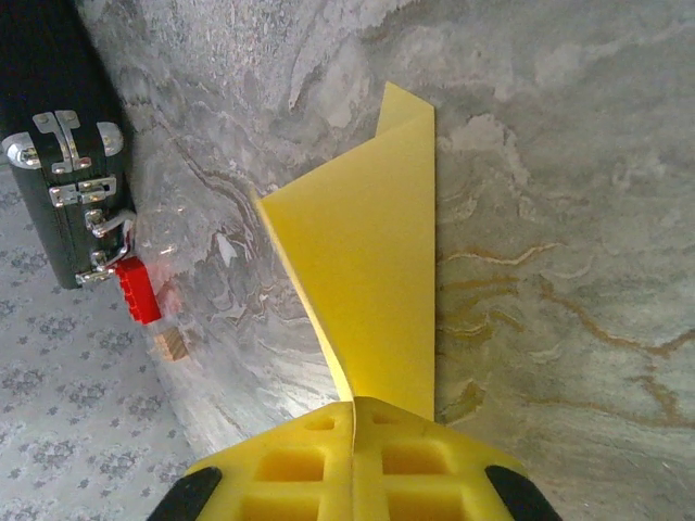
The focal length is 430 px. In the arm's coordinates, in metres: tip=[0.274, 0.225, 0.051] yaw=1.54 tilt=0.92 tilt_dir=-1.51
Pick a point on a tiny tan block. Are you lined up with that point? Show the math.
Tiny tan block: at (169, 344)
Spot straight below the gripper: (459, 352)
Offset right in the picture ~ -0.296 m
Offset up in the picture ~ -0.183 m
Picture right, in the arm's axes = (cos(yaw), sin(yaw)) = (cos(1.54), sin(1.54)) = (0.031, 1.000)
Picture up, in the arm's axes = (-sin(yaw), cos(yaw)) = (-1.000, 0.031)
Move = offset right * picture right + offset up * picture up = -0.296 * (0.031, 1.000) + (-0.183) * (-1.000, 0.031) = (0.174, -0.302) m
Target = tip + move = (0.274, 0.225) + (0.174, -0.302) = (0.448, -0.077) m
Length of the move = sqrt(0.174**2 + (-0.302)**2) = 0.349 m
Lined up (within 0.02 m)? 0.349 >= 0.02, so no
